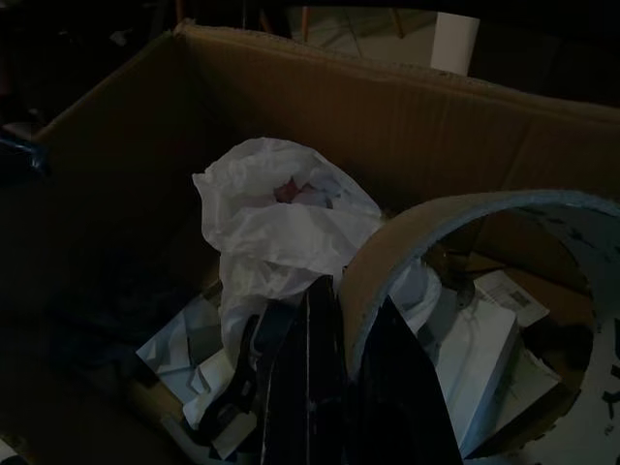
Measure how far the spot at (235, 53) and the spot at (208, 408) are from each other.
A. 46.5 cm
B. 29.9 cm
C. 19.2 cm
D. 12.3 cm

B

I'm trying to figure out if the spot at (447, 148) or the spot at (236, 76) is closer to the camera. Which?
A. the spot at (236, 76)
B. the spot at (447, 148)

B

How far is it from the spot at (447, 148) over to the spot at (236, 76)?
A. 19.7 cm
B. 5.7 cm
C. 13.0 cm
D. 8.6 cm

A

Find which of the spot at (291, 49) and the spot at (144, 327) lies farther from the camera.
A. the spot at (291, 49)
B. the spot at (144, 327)

B

